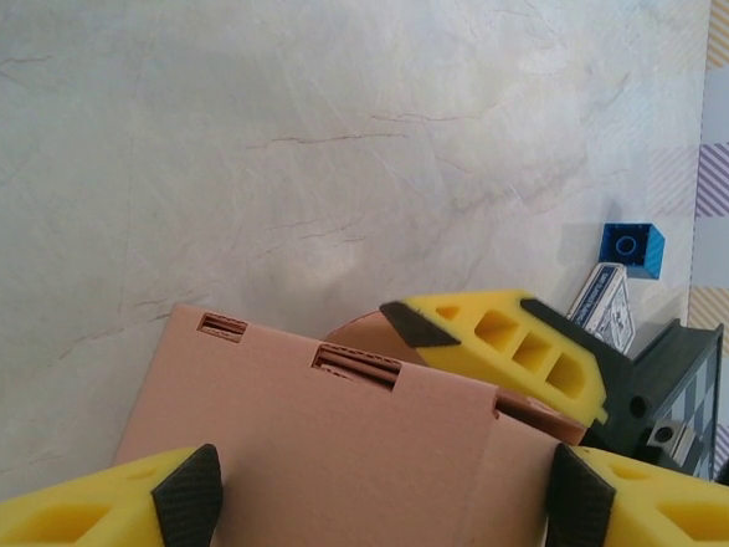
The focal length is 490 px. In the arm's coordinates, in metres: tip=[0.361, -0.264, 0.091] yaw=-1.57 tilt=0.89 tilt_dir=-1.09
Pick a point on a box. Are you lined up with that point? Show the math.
Box: pixel (348, 450)
Where the gripper would land if it went straight down: (382, 474)
Gap right in the picture ≈ -0.009 m
Gap up in the picture ≈ 0.008 m
Picture right, in the arm's axes = (cos(yaw), sin(yaw)) = (cos(-1.57), sin(-1.57)) = (0.001, -1.000)
Picture up, in the arm's axes = (-sin(yaw), cos(yaw)) = (1.000, 0.001)
Move = gap right × picture right + gap up × picture up = -0.009 × (0.001, -1.000) + 0.008 × (1.000, 0.001) = (0.008, 0.009) m
Target = tip + move = (0.361, -0.264) + (0.008, 0.009) = (0.369, -0.255) m
Distance to move = √(0.008² + 0.009²) = 0.012 m
Lined up (within 0.02 m)? 0.012 < 0.02, so yes
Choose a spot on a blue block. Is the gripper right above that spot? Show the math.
Blue block: pixel (633, 250)
Where the gripper would land if it went straight down: (382, 474)
Gap right in the picture ≈ 0.306 m
Gap up in the picture ≈ 0.040 m
Picture right, in the arm's axes = (cos(yaw), sin(yaw)) = (cos(-1.57), sin(-1.57)) = (0.001, -1.000)
Picture up, in the arm's axes = (-sin(yaw), cos(yaw)) = (1.000, 0.001)
Move = gap right × picture right + gap up × picture up = 0.306 × (0.001, -1.000) + 0.040 × (1.000, 0.001) = (0.040, -0.306) m
Target = tip + move = (0.361, -0.264) + (0.040, -0.306) = (0.401, -0.570) m
Distance to move = √(0.040² + (-0.306)²) = 0.309 m
Lined up (within 0.02 m)? 0.309 ≥ 0.02, so no
